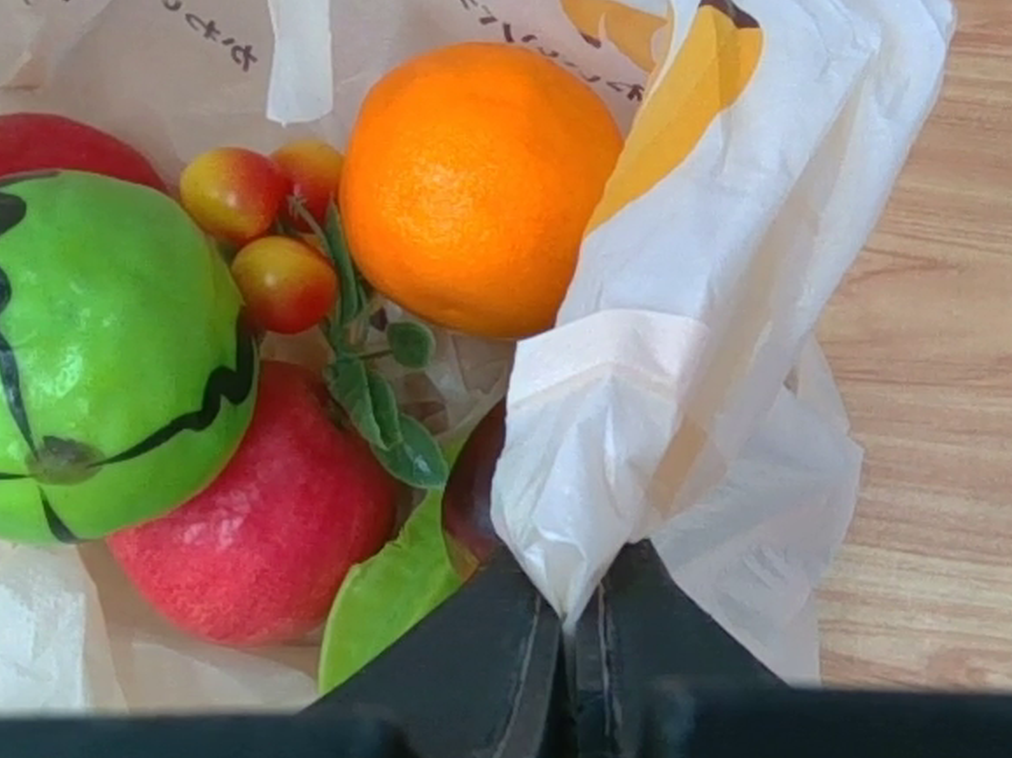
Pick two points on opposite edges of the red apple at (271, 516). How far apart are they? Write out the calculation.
Actual size ~ 6.9 cm
Edge pixels: (176, 624), (349, 429)
Size in the image = sqrt((349 - 176)**2 + (624 - 429)**2) = 261 px
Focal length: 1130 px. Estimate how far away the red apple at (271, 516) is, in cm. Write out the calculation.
Distance from the camera = focal length * actual size / size in the image = 1130 * 6.9 / 261 = 29.9 cm
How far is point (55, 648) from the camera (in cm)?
27.8
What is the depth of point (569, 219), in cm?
27.3
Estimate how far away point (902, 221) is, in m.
0.329
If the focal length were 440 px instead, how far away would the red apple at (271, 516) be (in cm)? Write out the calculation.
Distance from the camera = focal length * actual size / size in the image = 440 * 6.9 / 261 = 11.6 cm
